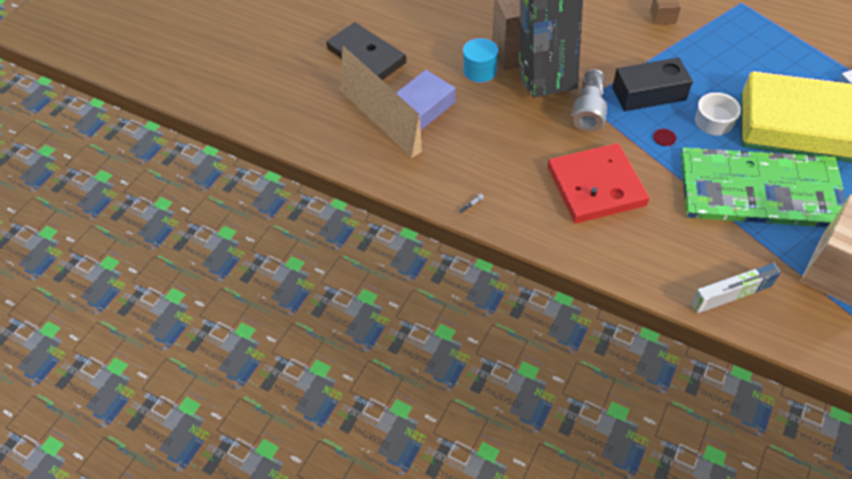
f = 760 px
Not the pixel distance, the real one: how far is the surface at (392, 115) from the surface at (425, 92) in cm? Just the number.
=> 4.6
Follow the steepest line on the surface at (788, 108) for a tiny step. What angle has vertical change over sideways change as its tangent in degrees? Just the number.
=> 0
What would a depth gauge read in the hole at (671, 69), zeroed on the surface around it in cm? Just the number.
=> 0.4
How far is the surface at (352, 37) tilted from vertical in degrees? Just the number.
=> 90
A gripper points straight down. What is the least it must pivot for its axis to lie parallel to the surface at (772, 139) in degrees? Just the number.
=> 2
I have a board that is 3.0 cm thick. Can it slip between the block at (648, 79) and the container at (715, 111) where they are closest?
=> no
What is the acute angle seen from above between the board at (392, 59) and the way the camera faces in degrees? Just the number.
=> 43
